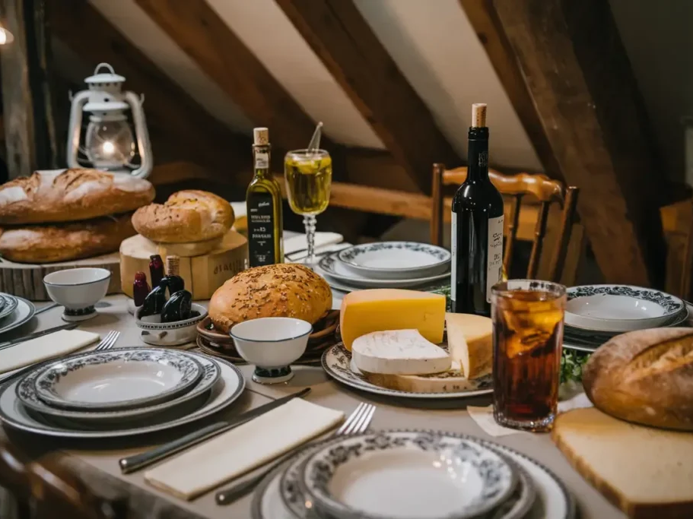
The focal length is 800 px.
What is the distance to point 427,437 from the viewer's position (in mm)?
887

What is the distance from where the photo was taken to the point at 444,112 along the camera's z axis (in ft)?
11.1

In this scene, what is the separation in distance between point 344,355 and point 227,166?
3.55 meters

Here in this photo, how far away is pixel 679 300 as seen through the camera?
141 cm

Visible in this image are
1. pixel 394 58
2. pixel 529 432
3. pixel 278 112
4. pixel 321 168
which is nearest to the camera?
pixel 529 432

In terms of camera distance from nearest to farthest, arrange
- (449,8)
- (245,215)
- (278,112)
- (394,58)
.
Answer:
(245,215)
(449,8)
(394,58)
(278,112)

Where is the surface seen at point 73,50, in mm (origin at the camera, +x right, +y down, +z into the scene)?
(-1402, -1074, 4084)

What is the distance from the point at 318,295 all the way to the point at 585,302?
494 mm

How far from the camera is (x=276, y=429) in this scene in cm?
99

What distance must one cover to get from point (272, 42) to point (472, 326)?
2578 mm

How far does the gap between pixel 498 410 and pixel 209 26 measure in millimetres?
2857

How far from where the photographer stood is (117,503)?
0.89 m

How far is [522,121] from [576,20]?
81 cm

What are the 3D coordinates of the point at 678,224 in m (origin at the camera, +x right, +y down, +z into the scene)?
(1.09, -0.11, 2.65)

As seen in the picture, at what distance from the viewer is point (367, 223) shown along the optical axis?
14.8 feet

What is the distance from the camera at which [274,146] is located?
4223 millimetres

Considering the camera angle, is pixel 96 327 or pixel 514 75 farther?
pixel 514 75

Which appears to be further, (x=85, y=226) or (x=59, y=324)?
(x=85, y=226)

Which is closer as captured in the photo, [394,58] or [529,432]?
[529,432]

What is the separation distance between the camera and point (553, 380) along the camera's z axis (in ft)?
3.27

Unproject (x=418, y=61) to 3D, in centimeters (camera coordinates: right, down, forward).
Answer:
(28, -77, 312)

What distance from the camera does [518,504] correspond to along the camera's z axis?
770 millimetres

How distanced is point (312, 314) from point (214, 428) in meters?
0.36
